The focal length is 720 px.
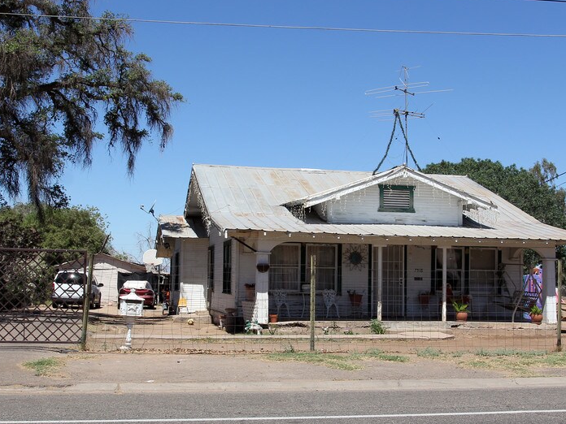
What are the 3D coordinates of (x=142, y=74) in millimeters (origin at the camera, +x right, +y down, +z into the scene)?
(-4285, -4212, 22189)

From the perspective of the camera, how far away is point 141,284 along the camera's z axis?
102 ft

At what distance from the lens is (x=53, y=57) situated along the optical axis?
812 inches

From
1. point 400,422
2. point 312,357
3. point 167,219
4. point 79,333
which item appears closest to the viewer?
point 400,422

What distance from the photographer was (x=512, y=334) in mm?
19586

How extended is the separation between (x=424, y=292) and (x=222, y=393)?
44.7 ft

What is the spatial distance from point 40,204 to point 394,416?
15984 mm

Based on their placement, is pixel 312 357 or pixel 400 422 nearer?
pixel 400 422

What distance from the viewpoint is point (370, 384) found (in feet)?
36.3

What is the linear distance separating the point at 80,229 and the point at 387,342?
3458cm

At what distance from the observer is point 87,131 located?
864 inches

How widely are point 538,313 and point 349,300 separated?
19.0 ft

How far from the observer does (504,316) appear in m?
22.5

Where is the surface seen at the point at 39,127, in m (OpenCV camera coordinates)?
(-6.85, -2.39, 20.46)

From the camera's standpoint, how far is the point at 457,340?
60.1 feet

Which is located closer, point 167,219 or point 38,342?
point 38,342

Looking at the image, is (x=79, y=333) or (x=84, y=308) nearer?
(x=84, y=308)

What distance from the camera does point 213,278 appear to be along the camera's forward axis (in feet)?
80.3

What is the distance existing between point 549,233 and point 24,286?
15.3 meters

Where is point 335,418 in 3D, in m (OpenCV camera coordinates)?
(0.61, 2.40, 8.36)

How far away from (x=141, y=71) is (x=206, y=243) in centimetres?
692

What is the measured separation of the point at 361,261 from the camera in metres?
22.3

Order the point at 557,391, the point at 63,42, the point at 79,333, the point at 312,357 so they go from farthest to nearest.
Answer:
the point at 63,42
the point at 79,333
the point at 312,357
the point at 557,391
